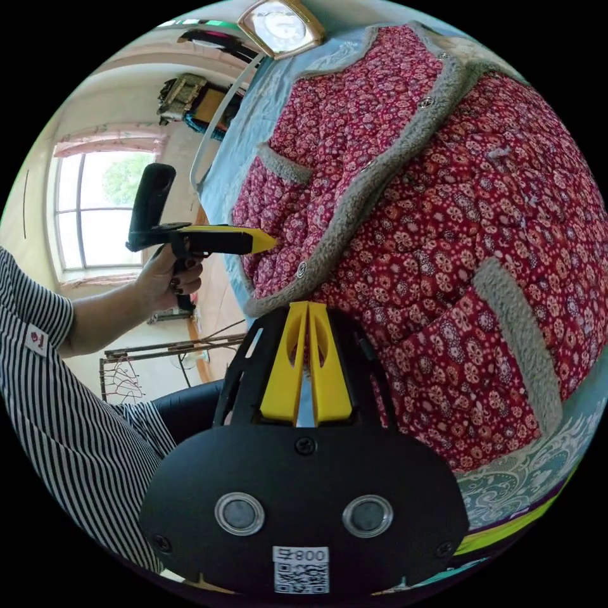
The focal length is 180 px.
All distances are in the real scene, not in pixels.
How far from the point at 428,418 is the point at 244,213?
36.7 cm

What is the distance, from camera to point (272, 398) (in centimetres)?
6.3

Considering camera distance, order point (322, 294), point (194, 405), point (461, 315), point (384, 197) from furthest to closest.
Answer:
point (194, 405) > point (322, 294) > point (384, 197) > point (461, 315)

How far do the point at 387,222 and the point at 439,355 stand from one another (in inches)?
4.64

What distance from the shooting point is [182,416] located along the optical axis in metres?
0.285

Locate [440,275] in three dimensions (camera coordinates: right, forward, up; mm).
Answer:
(102, 110, 26)

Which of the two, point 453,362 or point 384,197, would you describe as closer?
point 453,362

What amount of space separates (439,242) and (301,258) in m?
0.145

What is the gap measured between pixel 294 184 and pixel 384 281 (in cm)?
16.2

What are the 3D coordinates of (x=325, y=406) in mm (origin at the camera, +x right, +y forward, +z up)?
(8, 61, -37)

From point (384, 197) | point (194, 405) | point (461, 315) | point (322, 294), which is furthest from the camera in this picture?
point (194, 405)

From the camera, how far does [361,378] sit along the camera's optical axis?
0.232 ft

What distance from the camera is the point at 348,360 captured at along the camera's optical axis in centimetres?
7.9

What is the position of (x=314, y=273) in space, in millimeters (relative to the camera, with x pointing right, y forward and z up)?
(9, 179, 37)

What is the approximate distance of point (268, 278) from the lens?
24.7 cm

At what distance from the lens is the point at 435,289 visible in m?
0.114

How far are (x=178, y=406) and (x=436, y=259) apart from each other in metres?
0.492

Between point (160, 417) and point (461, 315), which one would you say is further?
point (160, 417)

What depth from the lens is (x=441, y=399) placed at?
103 millimetres

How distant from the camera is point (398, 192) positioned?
0.412 feet

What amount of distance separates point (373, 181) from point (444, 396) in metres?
0.186

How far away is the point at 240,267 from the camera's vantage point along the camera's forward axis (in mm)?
302

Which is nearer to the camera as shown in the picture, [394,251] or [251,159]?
[394,251]
